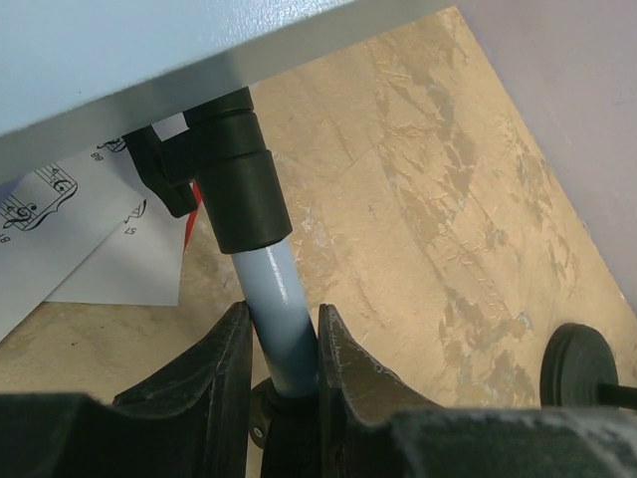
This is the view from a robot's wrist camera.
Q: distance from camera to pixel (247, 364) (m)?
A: That's 0.12 metres.
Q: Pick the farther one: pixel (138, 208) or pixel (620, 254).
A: Pixel (620, 254) is further away.
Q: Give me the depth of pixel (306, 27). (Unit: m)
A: That's 0.08 metres.
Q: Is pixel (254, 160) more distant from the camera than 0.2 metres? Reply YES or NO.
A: NO.
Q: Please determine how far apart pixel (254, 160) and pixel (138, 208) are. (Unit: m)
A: That's roughly 0.08 metres.
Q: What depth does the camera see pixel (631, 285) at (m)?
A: It's 0.44 metres away.
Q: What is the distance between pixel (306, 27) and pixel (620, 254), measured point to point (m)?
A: I'd say 0.45 metres.
